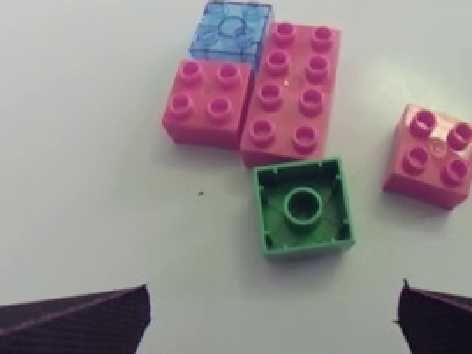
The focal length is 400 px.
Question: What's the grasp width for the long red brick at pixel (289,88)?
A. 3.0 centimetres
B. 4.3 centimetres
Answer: A

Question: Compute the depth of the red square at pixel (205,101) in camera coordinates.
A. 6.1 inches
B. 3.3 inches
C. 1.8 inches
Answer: A

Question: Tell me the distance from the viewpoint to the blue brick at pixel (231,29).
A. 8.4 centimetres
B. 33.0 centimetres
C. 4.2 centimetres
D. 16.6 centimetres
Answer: D

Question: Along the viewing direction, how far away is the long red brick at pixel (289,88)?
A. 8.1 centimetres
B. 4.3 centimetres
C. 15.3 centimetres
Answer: C

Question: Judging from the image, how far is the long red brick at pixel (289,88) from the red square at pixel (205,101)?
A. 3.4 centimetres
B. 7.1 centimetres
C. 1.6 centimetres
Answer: A

